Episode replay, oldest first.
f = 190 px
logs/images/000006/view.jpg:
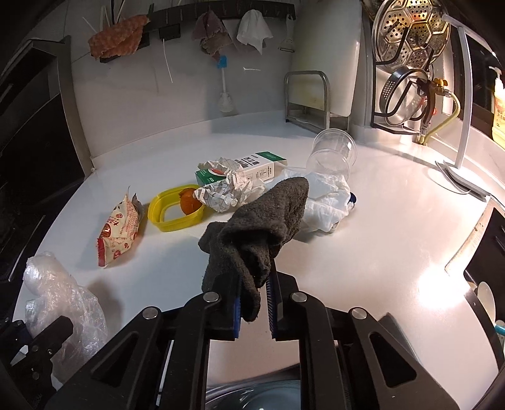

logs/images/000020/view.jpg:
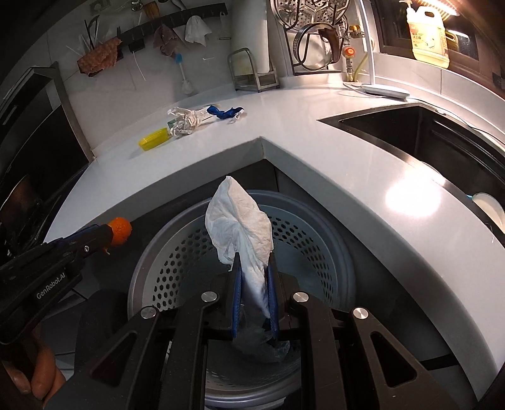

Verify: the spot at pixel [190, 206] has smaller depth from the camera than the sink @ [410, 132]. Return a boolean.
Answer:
true
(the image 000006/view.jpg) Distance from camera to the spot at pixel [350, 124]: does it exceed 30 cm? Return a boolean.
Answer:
true
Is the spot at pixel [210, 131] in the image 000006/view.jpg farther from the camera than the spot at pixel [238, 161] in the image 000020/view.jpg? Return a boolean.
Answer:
true
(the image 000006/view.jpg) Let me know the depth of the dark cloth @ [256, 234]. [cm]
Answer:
roughly 10 cm
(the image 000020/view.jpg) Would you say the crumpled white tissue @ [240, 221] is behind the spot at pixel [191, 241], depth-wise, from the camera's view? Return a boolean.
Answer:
false
